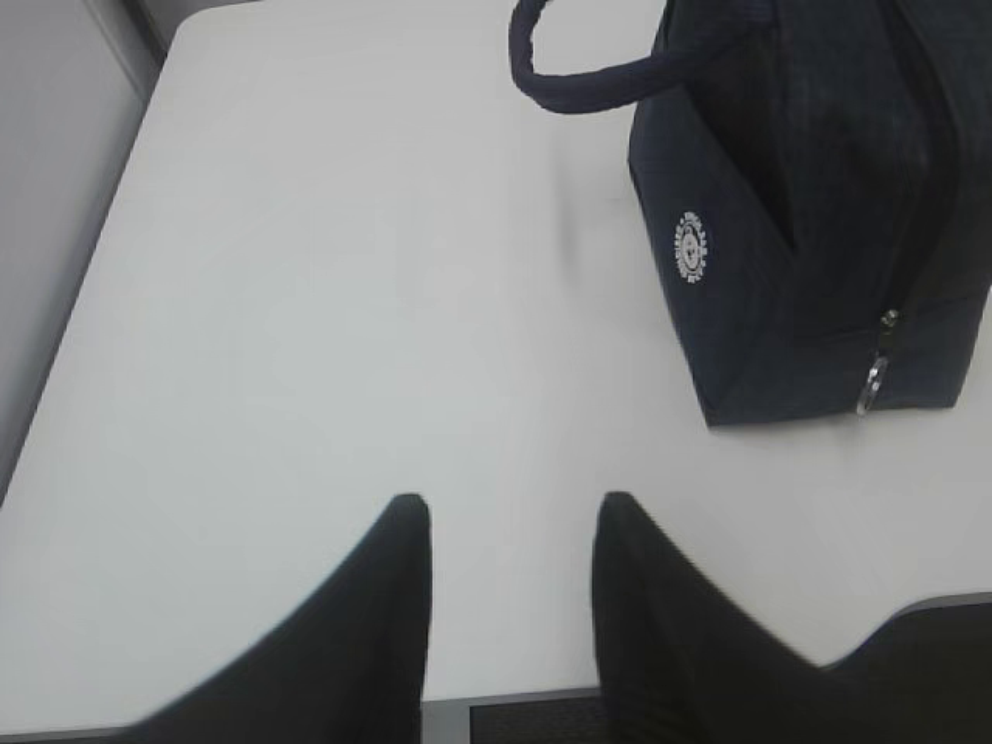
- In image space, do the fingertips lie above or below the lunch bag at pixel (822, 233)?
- below
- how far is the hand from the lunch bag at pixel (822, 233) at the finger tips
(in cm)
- 21.6 centimeters
